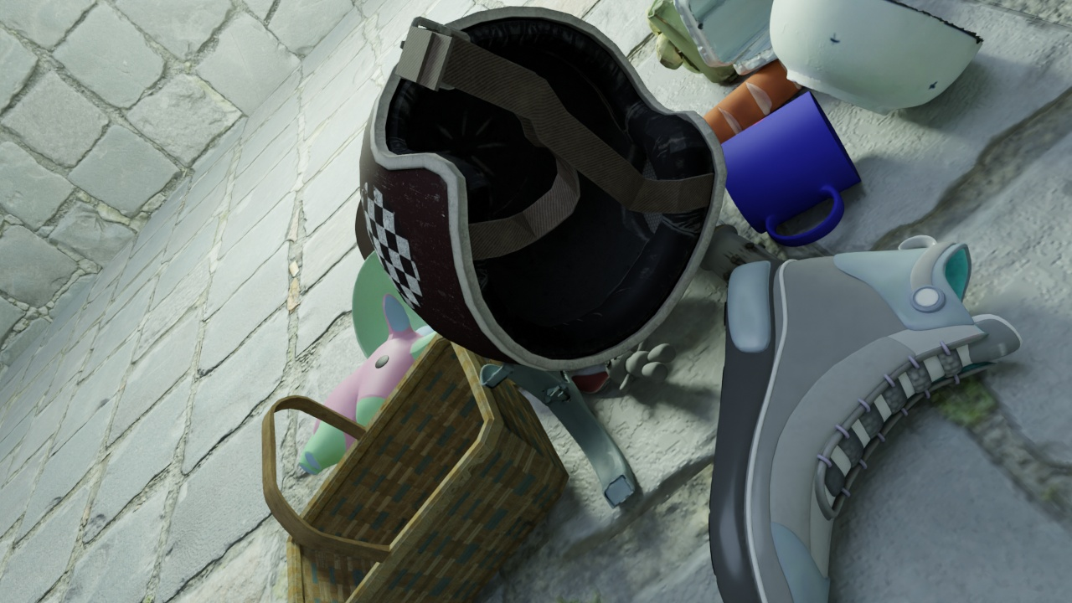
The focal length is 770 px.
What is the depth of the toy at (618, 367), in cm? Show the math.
Endpoints: (572, 380), (676, 354)
Physical size ~ 8.7 cm
Size in pixels = sqrt((676 - 572)**2 + (380 - 354)**2) = 107 px
Depth = focal length * physical size / size in pixels = 770 * 8.7 / 107 = 62.6 cm
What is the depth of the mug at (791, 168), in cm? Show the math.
Endpoints: (753, 124), (824, 237)
Physical size ~ 10.3 cm
Size in pixels = sqrt((824 - 753)**2 + (237 - 124)**2) = 133 px
Depth = focal length * physical size / size in pixels = 770 * 10.3 / 133 = 59.6 cm
